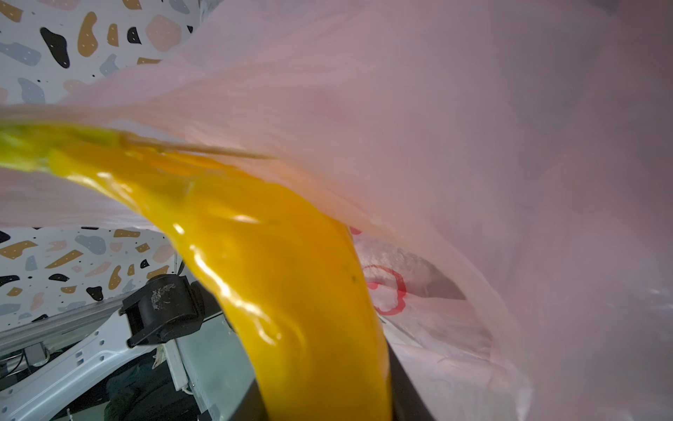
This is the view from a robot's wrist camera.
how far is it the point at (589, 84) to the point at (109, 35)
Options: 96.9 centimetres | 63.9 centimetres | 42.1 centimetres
63.9 centimetres
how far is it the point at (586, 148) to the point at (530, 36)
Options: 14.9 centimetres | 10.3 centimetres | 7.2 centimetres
7.2 centimetres
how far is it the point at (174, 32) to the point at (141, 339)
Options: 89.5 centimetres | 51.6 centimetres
51.6 centimetres
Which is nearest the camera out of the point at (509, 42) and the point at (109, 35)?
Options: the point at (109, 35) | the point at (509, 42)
the point at (509, 42)
